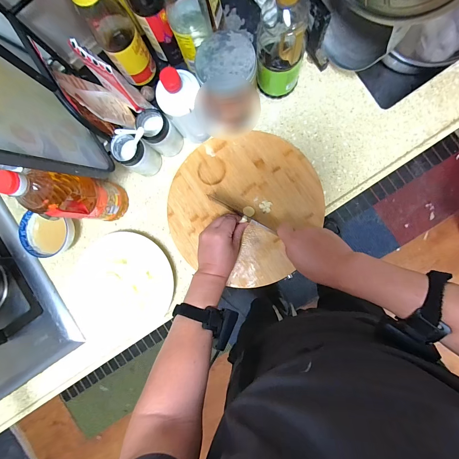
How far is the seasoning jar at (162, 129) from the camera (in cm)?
52.9
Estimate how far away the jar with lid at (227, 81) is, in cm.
48.3
